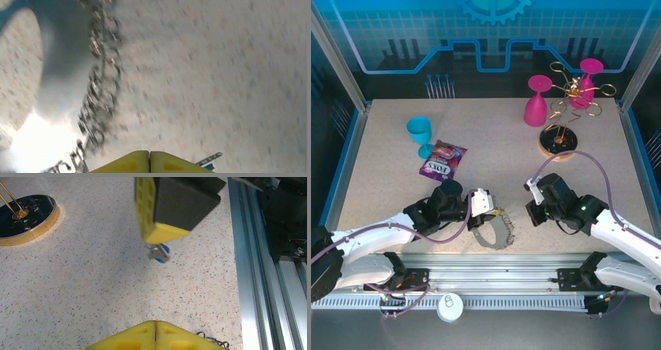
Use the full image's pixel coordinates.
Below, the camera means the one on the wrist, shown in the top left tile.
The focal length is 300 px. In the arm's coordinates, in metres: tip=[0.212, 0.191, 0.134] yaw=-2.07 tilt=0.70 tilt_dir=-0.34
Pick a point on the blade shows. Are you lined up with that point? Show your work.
Blade shows: at (210, 159)
Going straight down, the gripper lands at: (172, 144)
Offset right in the picture ~ 0.026 m
Offset up in the picture ~ -0.011 m
Picture right, in the arm's axes = (cos(yaw), sin(yaw)) = (cos(-2.07), sin(-2.07)) = (-0.479, -0.878)
Picture up, in the arm's axes = (-sin(yaw), cos(yaw)) = (0.878, -0.479)
Move = offset right * picture right + offset up * picture up = 0.026 * (-0.479, -0.878) + (-0.011) * (0.878, -0.479) = (-0.022, -0.018) m
Goal = tip + move = (0.212, 0.191) + (-0.022, -0.018) = (0.190, 0.173) m
Distance to move = sqrt((-0.022)**2 + (-0.018)**2) = 0.028 m
Lined up (within 0.02 m)? 0.028 >= 0.02, so no
